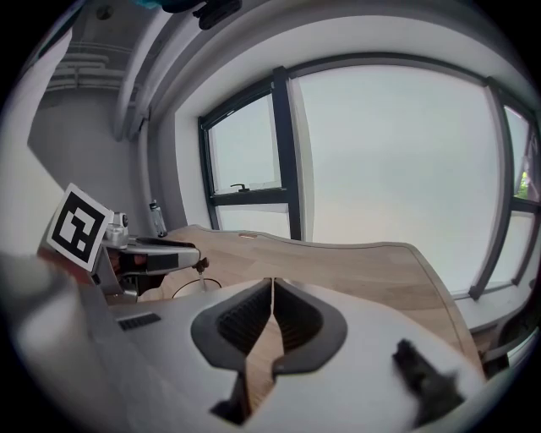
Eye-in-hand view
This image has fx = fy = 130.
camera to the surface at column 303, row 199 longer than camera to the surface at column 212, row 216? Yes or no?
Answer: No
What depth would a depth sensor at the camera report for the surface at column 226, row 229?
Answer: 1329 millimetres
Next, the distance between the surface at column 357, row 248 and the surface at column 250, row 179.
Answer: 902 millimetres
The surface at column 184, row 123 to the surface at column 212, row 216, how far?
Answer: 997 millimetres
